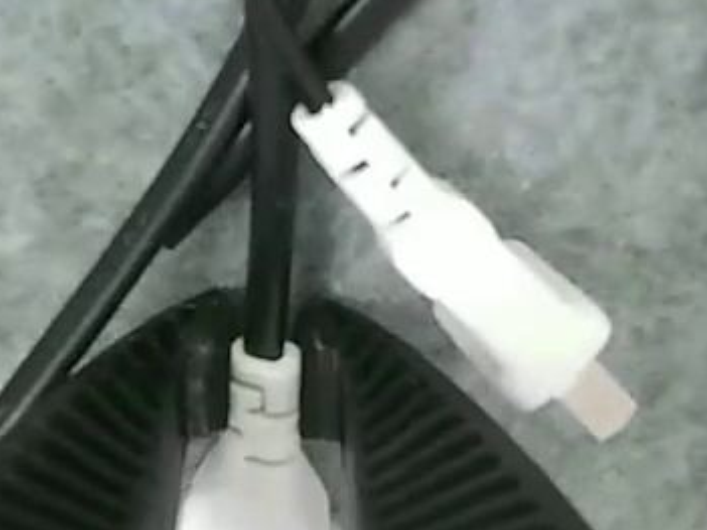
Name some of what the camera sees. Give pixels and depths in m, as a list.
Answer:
- two-prong plug (254,508): 0.122 m

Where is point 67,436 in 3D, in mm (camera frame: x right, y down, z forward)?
(-30, 18, 98)

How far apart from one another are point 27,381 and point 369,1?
0.191 ft

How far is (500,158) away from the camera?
0.115m

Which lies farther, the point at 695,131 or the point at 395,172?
the point at 695,131

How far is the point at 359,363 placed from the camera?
11.2 centimetres

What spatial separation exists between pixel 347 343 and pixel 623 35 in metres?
0.049

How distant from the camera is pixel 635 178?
0.118 m

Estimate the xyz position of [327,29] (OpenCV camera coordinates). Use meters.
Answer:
(-0.003, -0.026, 0.100)

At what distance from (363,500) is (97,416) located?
0.030 m

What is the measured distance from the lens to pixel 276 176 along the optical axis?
0.097 meters

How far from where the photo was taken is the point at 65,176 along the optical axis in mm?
108

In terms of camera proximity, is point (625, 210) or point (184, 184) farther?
point (625, 210)

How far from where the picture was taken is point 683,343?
134 mm

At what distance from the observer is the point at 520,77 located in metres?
0.109

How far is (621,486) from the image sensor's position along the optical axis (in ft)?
0.484
